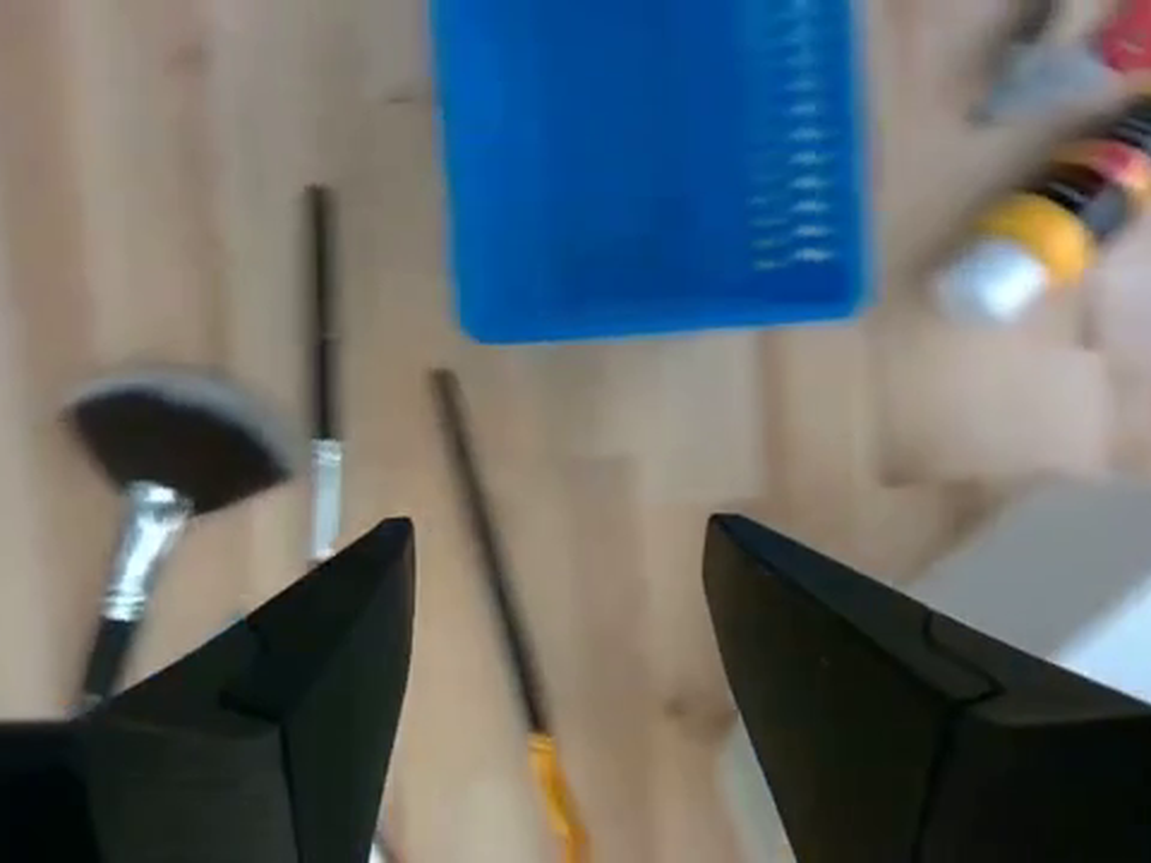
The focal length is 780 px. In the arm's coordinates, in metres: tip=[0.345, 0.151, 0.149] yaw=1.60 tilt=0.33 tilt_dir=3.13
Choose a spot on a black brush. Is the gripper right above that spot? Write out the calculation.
Black brush: at (190, 447)
Spot straight below the gripper: (530, 463)
Offset right in the image: about -0.112 m
Offset up in the image: about 0.006 m
Image right, in the arm's axes = (cos(yaw), sin(yaw)) = (cos(1.60), sin(1.60)) = (-0.029, 1.000)
Image up, in the arm's axes = (-sin(yaw), cos(yaw)) = (-1.000, -0.029)
Move = offset right * image right + offset up * image up = -0.112 * (-0.029, 1.000) + 0.006 * (-1.000, -0.029) = (-0.003, -0.112) m
Goal = tip + move = (0.345, 0.151) + (-0.003, -0.112) = (0.342, 0.039) m
Length of the move = sqrt((-0.003)^2 + (-0.112)^2) = 0.112 m
Lined up (within 0.02 m)? 0.112 >= 0.02, so no
